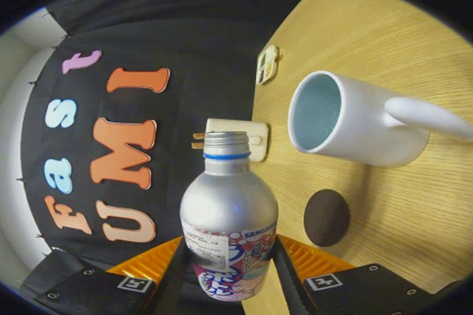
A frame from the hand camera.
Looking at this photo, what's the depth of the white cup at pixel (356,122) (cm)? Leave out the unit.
9.7

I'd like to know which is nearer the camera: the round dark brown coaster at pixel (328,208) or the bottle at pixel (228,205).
bottle

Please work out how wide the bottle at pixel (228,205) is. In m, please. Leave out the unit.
0.057

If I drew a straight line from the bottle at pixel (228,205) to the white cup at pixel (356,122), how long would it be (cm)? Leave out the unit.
9.0

